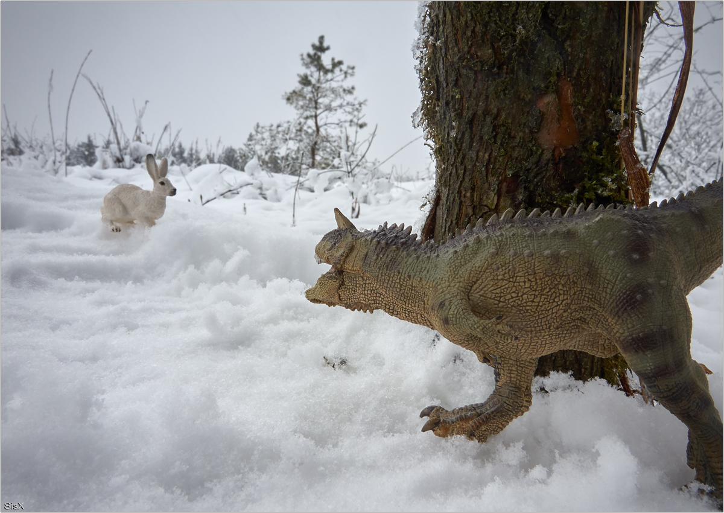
<question>Can you estimate how wide the white hare actually is?
(a) 24 millimetres
(b) 35 millimetres</question>
<answer>a</answer>
<question>What distance separates the white hare from the camera?
(a) 380 millimetres
(b) 227 millimetres
(c) 136 millimetres</question>
<answer>b</answer>
